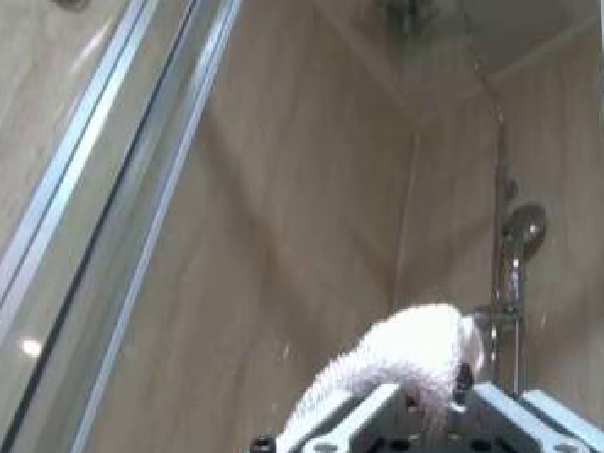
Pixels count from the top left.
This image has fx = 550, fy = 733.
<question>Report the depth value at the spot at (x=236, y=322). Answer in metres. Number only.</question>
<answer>1.20</answer>
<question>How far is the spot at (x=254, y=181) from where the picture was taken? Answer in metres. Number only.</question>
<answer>1.31</answer>
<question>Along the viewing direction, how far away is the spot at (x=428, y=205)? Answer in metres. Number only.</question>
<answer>1.57</answer>
